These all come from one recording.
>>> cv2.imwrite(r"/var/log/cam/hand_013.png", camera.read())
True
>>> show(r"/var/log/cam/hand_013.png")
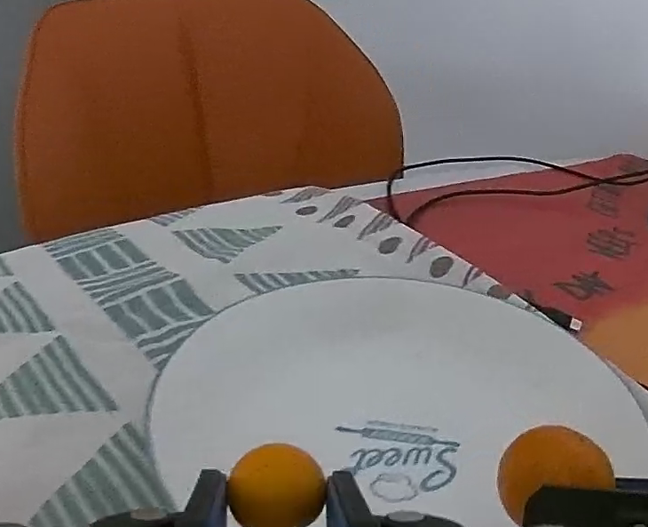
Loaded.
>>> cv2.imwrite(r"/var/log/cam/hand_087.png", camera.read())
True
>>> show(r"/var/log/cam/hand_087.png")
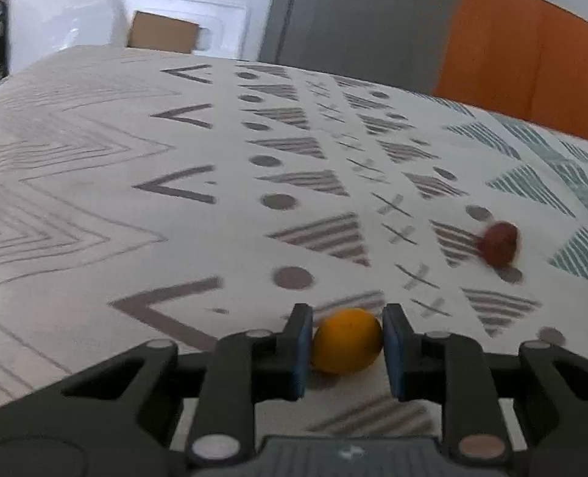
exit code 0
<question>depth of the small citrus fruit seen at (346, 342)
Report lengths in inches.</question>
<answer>5.3 inches.</answer>
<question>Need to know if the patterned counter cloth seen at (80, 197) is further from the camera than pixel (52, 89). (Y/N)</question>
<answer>N.</answer>
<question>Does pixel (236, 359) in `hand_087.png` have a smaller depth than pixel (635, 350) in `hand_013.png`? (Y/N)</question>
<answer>Y.</answer>
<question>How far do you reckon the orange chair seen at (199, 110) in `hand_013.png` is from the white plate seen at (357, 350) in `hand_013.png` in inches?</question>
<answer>20.4 inches.</answer>
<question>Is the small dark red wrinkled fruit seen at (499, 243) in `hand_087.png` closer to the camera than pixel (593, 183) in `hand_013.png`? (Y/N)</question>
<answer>Y.</answer>
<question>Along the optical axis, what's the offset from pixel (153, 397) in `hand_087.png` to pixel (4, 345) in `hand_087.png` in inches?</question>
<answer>2.2 inches.</answer>
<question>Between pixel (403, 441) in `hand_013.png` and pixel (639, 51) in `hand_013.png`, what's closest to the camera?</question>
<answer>Pixel (403, 441) in `hand_013.png`.</answer>
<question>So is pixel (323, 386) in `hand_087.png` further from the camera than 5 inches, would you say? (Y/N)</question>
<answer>Y.</answer>
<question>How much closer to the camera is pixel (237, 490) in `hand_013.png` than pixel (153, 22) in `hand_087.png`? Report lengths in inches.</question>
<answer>48.7 inches.</answer>
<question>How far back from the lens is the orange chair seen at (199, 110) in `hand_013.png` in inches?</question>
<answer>29.9 inches.</answer>
